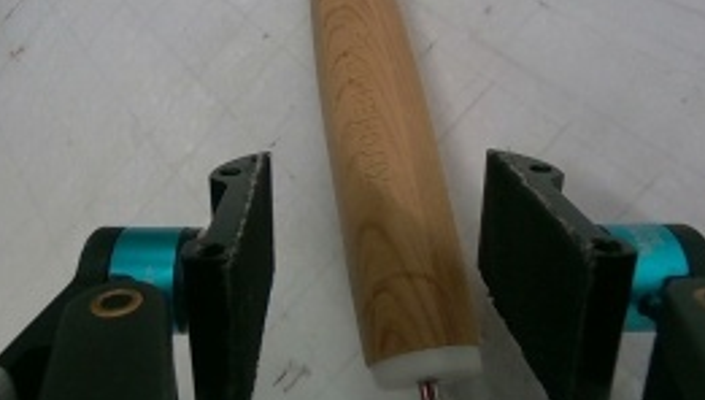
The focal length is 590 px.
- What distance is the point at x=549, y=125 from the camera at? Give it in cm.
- 12 cm
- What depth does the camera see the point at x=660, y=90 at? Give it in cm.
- 11 cm
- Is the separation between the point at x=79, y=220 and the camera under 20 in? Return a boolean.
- true
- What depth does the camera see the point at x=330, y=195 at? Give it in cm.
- 14 cm
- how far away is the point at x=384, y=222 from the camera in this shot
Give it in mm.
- 113 mm
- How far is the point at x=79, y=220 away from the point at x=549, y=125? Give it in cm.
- 14 cm
